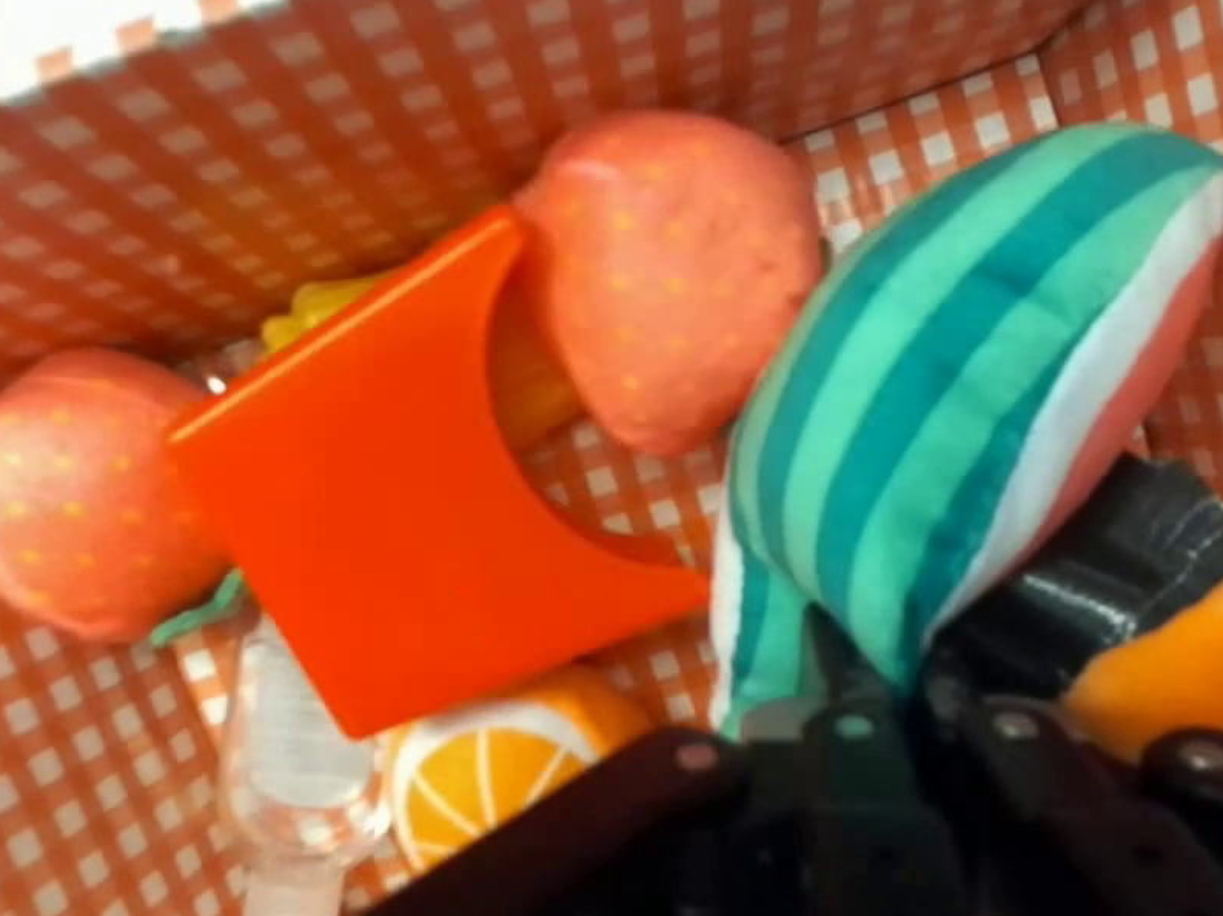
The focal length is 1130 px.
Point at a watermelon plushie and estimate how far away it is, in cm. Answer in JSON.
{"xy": [961, 385], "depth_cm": 13.3}
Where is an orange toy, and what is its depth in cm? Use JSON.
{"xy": [1200, 668], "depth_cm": 14.9}
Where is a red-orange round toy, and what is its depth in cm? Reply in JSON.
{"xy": [669, 276], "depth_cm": 18.6}
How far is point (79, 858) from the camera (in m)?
0.213
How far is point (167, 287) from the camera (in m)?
0.199
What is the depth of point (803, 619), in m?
0.164
